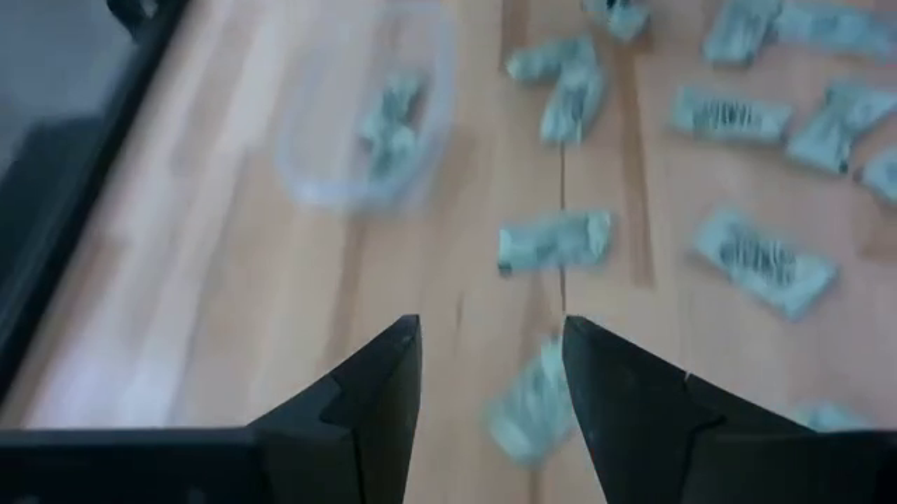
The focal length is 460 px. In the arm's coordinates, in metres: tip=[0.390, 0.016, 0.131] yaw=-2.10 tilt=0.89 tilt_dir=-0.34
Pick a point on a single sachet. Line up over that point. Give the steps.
Single sachet: pixel (530, 403)
Spot straight below the gripper: (534, 421)
Offset right in the picture ≈ -0.001 m
Offset up in the picture ≈ 0.008 m
Picture right, in the arm's axes = (cos(yaw), sin(yaw)) = (cos(-2.10), sin(-2.10)) = (-0.505, -0.863)
Picture up, in the arm's axes = (-sin(yaw), cos(yaw)) = (0.863, -0.505)
Move = offset right * picture right + offset up * picture up = -0.001 * (-0.505, -0.863) + 0.008 * (0.863, -0.505) = (0.007, -0.003) m
New position = tip + move = (0.390, 0.016) + (0.007, -0.003) = (0.397, 0.013) m
Distance to move = sqrt(0.007^2 + (-0.003)^2) = 0.008 m
Lined up before moving (within 0.02 m)? 0.008 < 0.02, so yes
